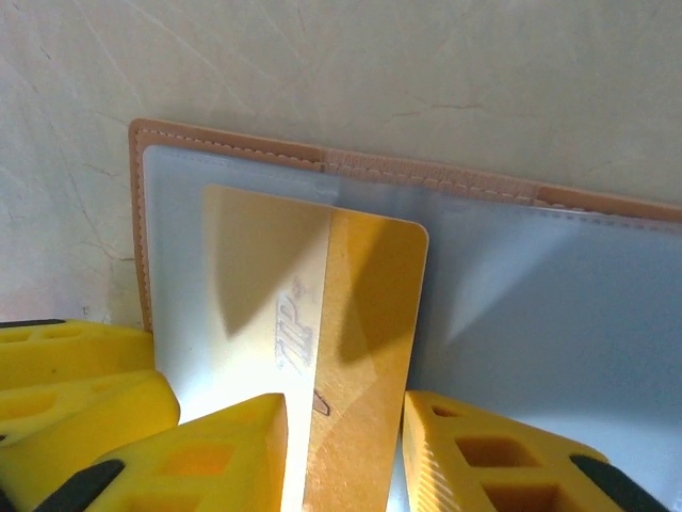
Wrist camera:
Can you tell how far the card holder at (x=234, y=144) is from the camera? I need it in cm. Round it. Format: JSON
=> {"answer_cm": 10}
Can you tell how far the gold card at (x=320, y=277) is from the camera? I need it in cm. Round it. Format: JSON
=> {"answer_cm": 9}
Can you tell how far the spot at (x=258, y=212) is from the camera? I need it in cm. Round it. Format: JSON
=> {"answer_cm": 9}
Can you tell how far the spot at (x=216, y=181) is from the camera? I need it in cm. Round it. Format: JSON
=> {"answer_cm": 9}
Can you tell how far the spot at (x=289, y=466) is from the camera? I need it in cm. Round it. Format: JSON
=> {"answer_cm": 11}
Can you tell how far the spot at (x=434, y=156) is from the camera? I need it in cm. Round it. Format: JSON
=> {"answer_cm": 9}
